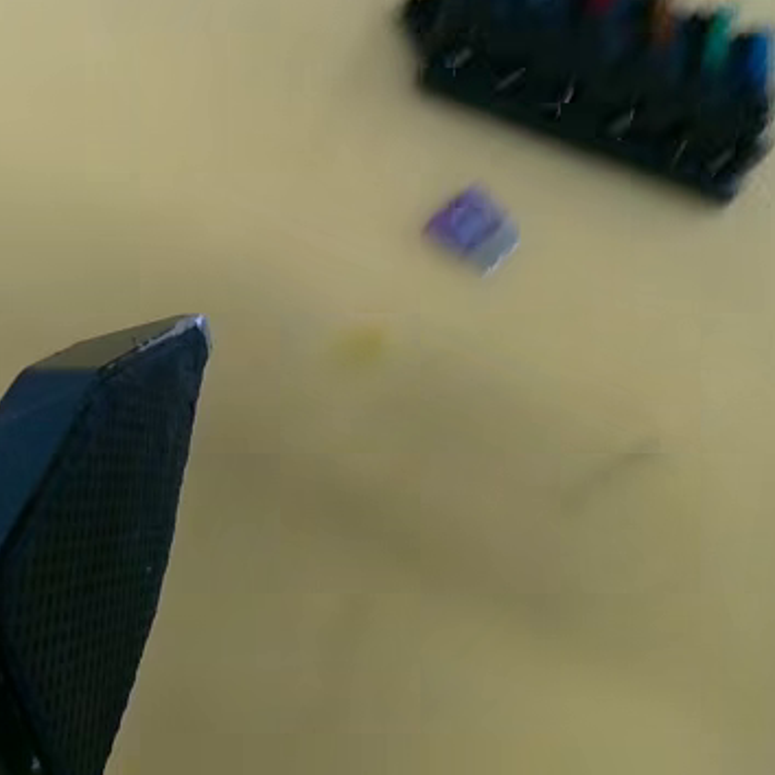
Is the purple small fuse small enough across to fit a 0.9 cm opening?
no
Tell me the distance from the camera to the purple small fuse.
about 22.0 cm
